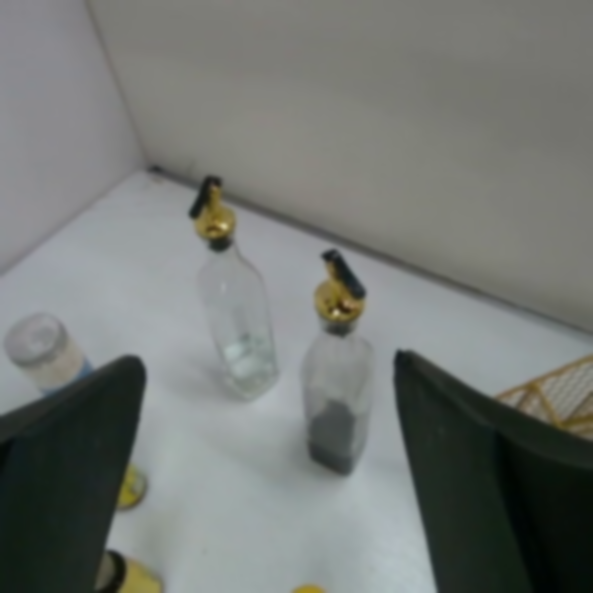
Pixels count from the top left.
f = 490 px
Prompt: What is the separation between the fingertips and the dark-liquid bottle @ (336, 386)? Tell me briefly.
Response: Estimated at 9.8 in.

